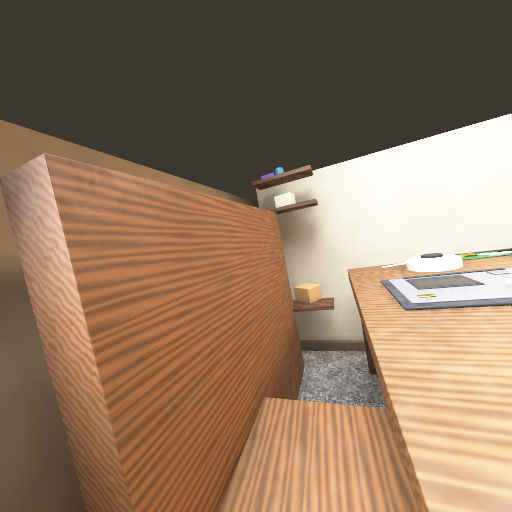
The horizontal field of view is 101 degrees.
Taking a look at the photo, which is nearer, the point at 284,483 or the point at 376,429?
the point at 284,483

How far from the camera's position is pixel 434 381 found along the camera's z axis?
0.40 meters

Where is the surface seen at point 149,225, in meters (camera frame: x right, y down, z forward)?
(-0.240, -0.069, 0.478)

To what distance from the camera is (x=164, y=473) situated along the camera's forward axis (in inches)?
16.55

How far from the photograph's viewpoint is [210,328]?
630 millimetres

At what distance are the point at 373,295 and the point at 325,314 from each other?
102.5 centimetres

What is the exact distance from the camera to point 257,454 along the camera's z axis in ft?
2.21

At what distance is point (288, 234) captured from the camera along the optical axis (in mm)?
1893

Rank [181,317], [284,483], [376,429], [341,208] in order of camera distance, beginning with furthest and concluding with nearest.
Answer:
[341,208]
[376,429]
[284,483]
[181,317]

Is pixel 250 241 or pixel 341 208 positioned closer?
pixel 250 241

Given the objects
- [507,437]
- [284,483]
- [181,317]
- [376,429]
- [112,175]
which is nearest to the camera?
[507,437]

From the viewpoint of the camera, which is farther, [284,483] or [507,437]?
[284,483]

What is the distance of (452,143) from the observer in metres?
1.44

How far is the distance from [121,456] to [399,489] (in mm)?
647

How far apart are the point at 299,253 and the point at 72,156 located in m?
1.57

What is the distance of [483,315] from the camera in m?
0.59

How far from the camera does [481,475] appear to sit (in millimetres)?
251

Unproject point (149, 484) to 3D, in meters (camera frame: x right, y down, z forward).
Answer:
(-0.195, 0.419, 0.389)

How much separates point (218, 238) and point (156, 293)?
331mm

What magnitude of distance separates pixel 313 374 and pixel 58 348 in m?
1.63

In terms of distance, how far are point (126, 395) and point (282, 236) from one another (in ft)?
5.46

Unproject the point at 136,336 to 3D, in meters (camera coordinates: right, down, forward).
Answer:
(-0.230, 0.155, 0.409)

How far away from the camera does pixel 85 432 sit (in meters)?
0.37
